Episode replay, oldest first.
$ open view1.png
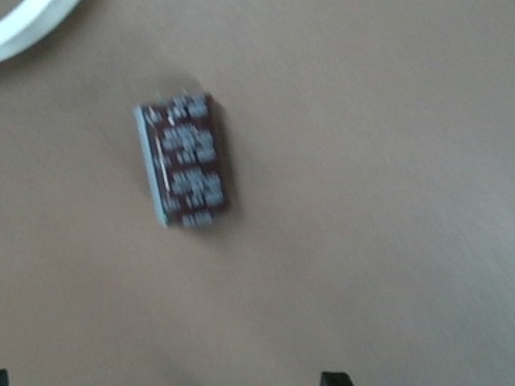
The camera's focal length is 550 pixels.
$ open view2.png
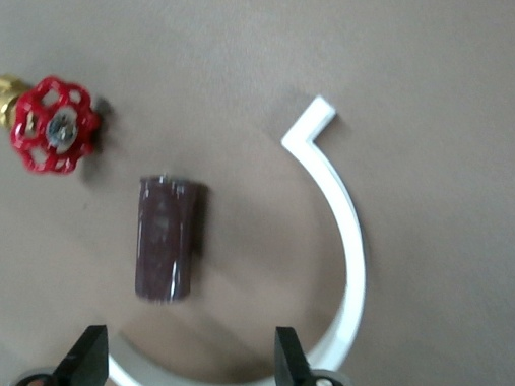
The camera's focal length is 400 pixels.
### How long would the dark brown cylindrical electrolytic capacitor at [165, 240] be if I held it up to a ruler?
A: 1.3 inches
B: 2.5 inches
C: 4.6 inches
B

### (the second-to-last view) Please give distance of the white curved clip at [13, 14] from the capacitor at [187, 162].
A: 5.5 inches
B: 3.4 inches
B

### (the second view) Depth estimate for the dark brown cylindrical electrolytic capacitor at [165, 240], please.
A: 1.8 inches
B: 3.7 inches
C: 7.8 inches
C

